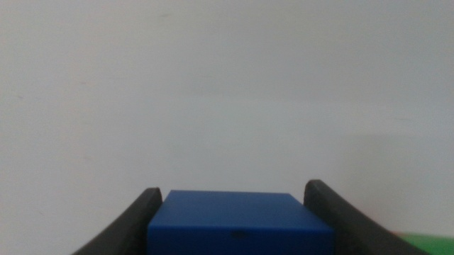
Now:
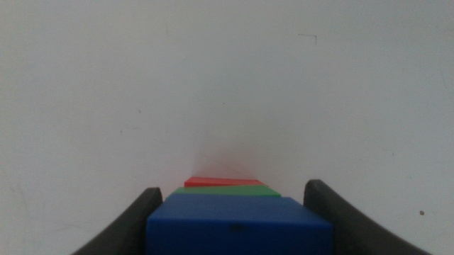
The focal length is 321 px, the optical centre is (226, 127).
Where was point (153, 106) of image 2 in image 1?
hidden
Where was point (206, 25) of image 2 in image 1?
[341, 116]
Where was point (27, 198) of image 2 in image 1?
out of view
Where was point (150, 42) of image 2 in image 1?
[303, 131]
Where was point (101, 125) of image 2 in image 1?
hidden
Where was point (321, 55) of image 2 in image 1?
[424, 136]
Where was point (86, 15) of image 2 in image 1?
[254, 112]
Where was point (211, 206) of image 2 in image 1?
moved
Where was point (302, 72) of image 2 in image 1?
[414, 150]
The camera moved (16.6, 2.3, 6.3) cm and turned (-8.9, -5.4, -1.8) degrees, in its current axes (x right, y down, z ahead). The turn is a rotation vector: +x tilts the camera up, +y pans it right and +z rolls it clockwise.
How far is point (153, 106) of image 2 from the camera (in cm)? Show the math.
Same point in image 1: hidden, so can't triangulate
Depth ≈ 24.3 cm
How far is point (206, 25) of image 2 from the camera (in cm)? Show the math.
Same point in image 1: (341, 116)
Lens distortion: small
Corrected for the turn = (341, 116) rotated by (8.9, 5.4, 1.8) degrees = (380, 68)
Disparity in x = 380 − 206 = 174 px
Pixels from centre = 380 − 226 = 154 px
Depth = (focal length × move right − pixels from centre × move ahead) ÷ disparity = (321 × 16.6 − 154 × 6.3) ÷ 174 = (5328.6 − 970.2) ÷ 174 = 4358.4 ÷ 174 = 25.0 cm
